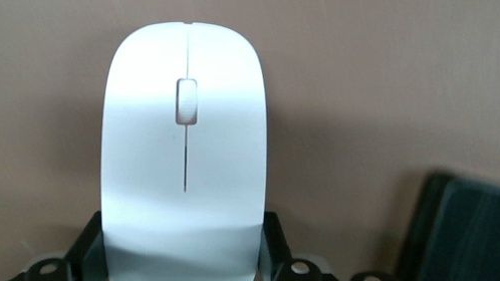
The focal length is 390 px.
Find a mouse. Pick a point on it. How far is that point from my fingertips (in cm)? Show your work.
Where the fingertips would meet: at (184, 231), depth ≈ 16.4 cm
Mouse: at (184, 130), depth ≈ 13.0 cm
Forward = object depth - fingertip depth = 13.0 - 16.4 = -3.4 cm
Right of the fingertips ≈ 0.2 cm
Down from the fingertips ≈ -4.7 cm
Straight-line distance = √(forward² + right² + down²) = √((-3.4)² + 0.2² + (-4.7)²) = 5.8 cm
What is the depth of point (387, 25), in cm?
17.0
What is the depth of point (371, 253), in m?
0.179
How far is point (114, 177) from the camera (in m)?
0.129
